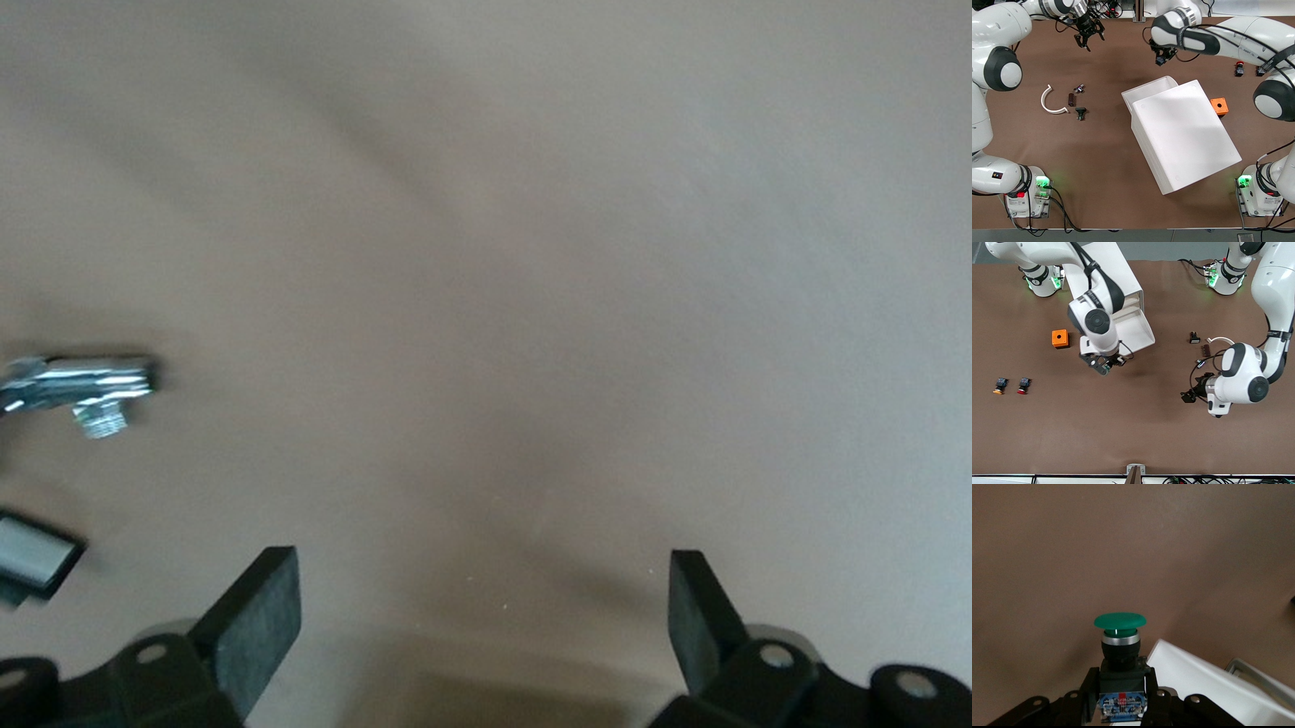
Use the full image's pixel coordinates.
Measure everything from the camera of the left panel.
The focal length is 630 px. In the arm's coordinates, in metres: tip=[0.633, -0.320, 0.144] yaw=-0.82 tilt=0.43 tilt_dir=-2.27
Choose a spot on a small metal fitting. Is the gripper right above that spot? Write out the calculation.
Small metal fitting: at (80, 387)
Spot straight below the gripper: (481, 321)
Error right in the picture: about -0.183 m
Error up in the picture: about -0.017 m
Picture right, in the arm's axes = (cos(yaw), sin(yaw)) = (cos(-0.82), sin(-0.82)) = (0.682, -0.731)
Picture up, in the arm's axes = (-sin(yaw), cos(yaw)) = (0.731, 0.682)
Move = error right * picture right + error up * picture up = -0.183 * (0.682, -0.731) + (-0.017) * (0.731, 0.682) = (-0.137, 0.122) m
Target = tip + move = (0.633, -0.320) + (-0.137, 0.122) = (0.496, -0.198) m
Length of the move = sqrt((-0.137)^2 + 0.122^2) = 0.183 m
Lined up (within 0.02 m)? 0.183 >= 0.02, so no
